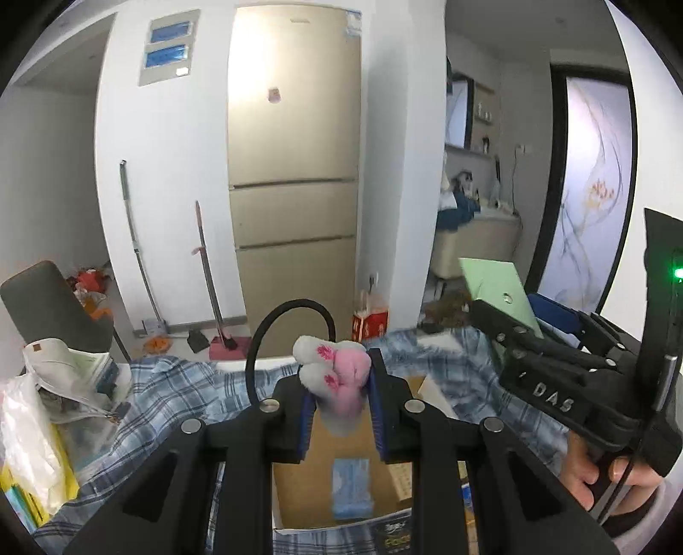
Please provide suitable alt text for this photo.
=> A wide-angle view of a room with household items laid out on a plaid cloth and robotic grippers in the foreground.
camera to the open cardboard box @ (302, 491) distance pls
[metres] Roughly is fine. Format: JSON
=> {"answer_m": 0.24}
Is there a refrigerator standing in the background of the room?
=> Yes, there is.
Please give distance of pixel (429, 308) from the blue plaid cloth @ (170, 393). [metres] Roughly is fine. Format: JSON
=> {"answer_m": 1.91}
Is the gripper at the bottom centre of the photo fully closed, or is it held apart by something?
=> Held apart by a soft object.
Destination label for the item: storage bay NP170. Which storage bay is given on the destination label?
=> Storage bay NP170.
